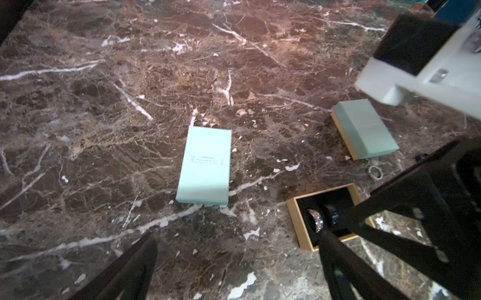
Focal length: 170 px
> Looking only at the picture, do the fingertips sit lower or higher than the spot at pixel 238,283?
In the picture, the fingertips appear higher than the spot at pixel 238,283.
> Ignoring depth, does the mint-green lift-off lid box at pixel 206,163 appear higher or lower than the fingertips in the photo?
The mint-green lift-off lid box at pixel 206,163 is higher in the photo.
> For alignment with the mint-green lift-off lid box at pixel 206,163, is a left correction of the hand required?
yep
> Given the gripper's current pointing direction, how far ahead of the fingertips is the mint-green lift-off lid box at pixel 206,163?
9.2 centimeters more.
